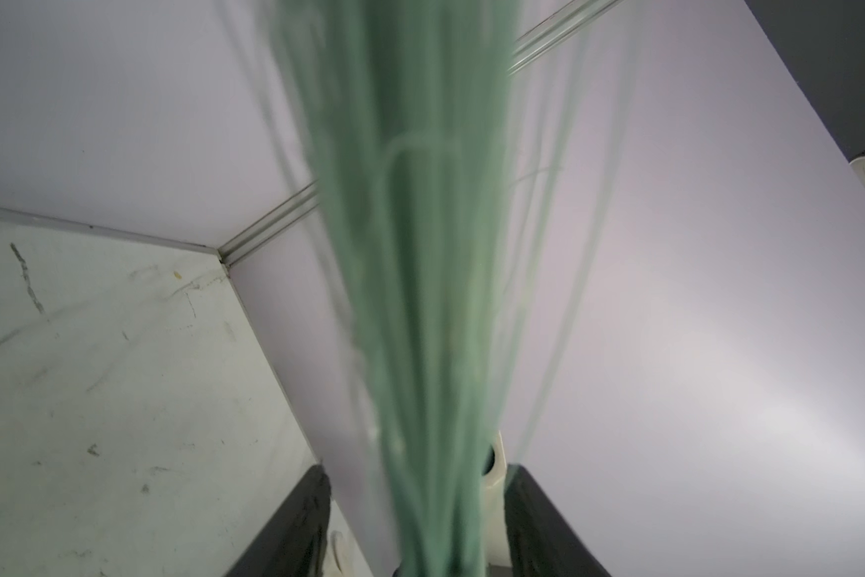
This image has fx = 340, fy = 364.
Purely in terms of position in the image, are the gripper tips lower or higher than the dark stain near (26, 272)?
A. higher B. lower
B
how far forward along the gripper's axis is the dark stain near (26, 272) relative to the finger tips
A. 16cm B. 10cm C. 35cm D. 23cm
D
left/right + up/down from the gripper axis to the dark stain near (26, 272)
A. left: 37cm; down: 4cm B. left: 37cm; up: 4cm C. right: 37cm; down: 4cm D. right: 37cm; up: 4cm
A
